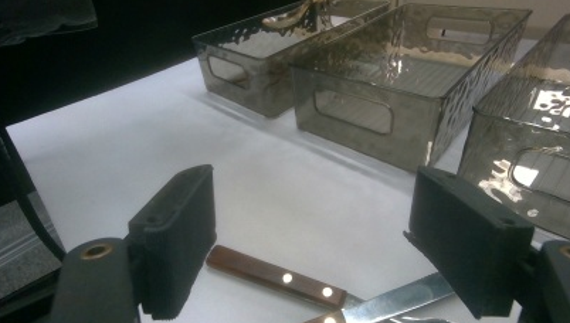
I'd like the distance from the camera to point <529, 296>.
6.5cm.
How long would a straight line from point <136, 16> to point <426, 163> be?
I get 113.1cm.
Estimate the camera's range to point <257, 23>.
It's roughly 48.1cm from the lens.
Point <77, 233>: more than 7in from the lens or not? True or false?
True
